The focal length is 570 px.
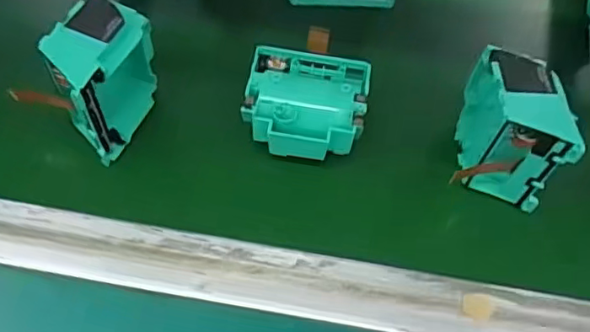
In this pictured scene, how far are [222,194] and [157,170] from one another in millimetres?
50

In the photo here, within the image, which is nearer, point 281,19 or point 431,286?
point 431,286

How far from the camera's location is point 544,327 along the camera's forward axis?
309 mm

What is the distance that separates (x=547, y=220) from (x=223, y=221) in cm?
24.9

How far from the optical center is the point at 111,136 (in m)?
0.359

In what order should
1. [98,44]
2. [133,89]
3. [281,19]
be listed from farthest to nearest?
1. [281,19]
2. [133,89]
3. [98,44]

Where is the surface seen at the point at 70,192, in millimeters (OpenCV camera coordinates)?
(-163, 19, 412)

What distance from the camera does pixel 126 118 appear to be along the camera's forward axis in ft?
1.216

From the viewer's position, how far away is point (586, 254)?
1.418ft

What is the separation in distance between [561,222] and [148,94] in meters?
0.322

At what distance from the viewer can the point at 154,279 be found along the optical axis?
31.3 cm

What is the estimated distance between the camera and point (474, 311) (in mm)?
312

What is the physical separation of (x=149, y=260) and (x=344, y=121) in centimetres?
13.8

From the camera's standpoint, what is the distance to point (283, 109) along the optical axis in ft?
1.124

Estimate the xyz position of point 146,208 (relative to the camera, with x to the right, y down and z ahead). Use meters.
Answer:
(-0.107, 0.031, 0.411)

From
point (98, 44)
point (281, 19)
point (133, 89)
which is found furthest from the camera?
point (281, 19)

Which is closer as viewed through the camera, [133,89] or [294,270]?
[294,270]

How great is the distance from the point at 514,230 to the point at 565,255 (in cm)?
4.2

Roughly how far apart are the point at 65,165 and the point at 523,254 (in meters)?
0.350

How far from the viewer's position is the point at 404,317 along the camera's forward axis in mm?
309

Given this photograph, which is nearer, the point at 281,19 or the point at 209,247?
the point at 209,247

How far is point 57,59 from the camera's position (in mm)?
306

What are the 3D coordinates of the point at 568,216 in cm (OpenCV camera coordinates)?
(21.1, 3.9, 43.8)
